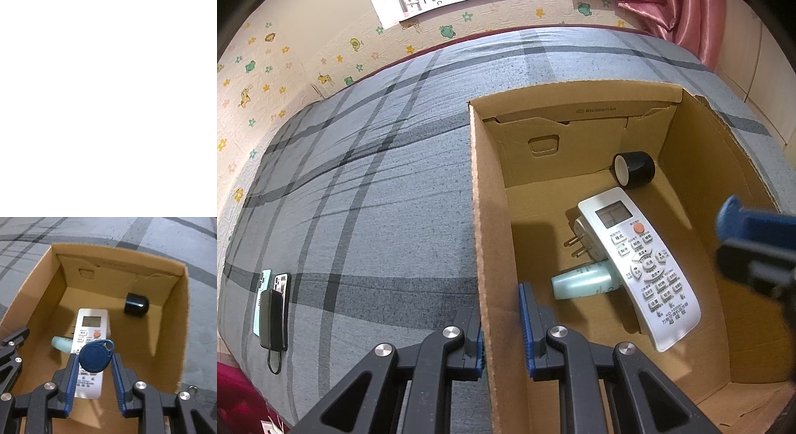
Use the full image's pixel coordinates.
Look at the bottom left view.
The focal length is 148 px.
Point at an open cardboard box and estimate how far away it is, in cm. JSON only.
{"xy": [184, 321], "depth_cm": 14.2}
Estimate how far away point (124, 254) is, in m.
0.19
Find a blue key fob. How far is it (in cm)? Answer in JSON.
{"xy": [96, 356], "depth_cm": 12.9}
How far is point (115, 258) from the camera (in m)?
0.21
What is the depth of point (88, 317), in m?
0.23
